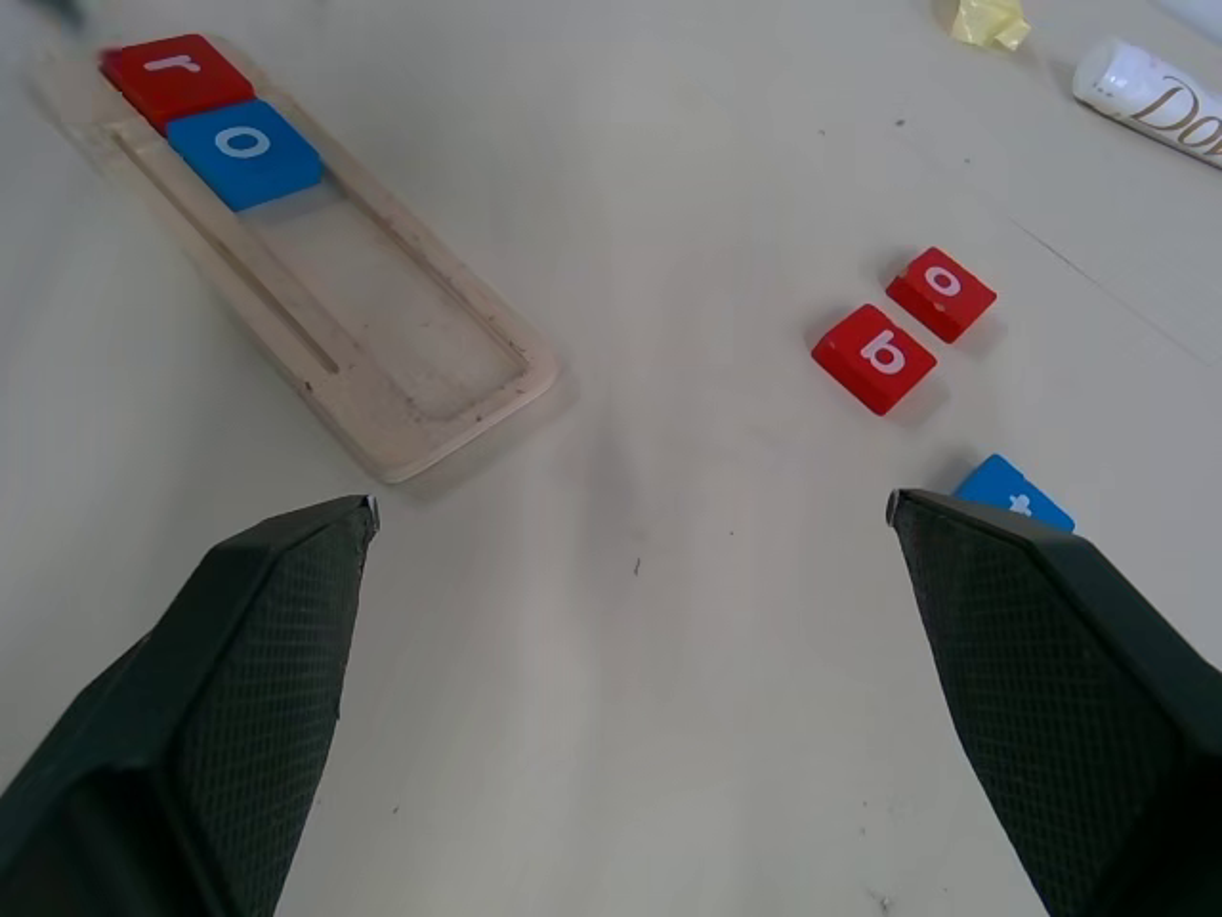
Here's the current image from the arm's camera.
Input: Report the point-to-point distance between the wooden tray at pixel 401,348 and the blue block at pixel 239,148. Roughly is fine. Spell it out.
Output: Nine centimetres.
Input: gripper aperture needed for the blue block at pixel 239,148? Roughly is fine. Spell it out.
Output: Three centimetres.
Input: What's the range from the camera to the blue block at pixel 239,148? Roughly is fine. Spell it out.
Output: Twenty-four centimetres.
